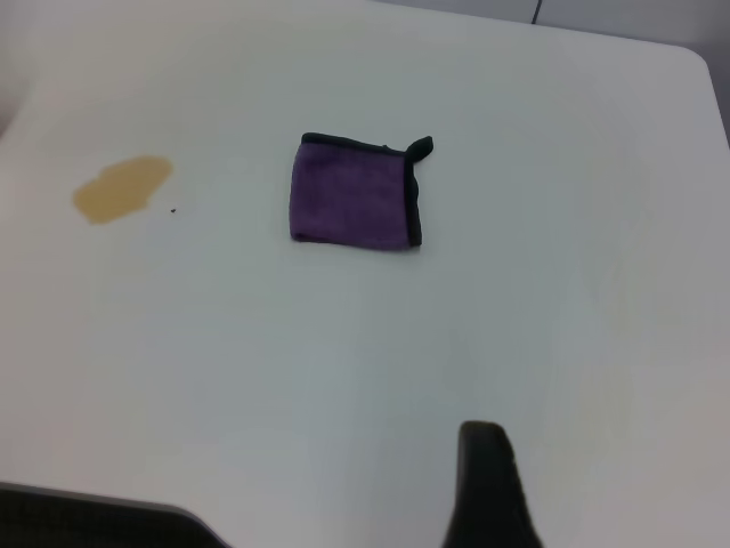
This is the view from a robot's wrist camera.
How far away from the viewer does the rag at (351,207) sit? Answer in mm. around 598 mm
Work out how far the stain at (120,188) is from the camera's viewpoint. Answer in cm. around 60 cm
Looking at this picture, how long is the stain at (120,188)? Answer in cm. around 9 cm
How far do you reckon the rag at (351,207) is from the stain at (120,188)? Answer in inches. around 8 in
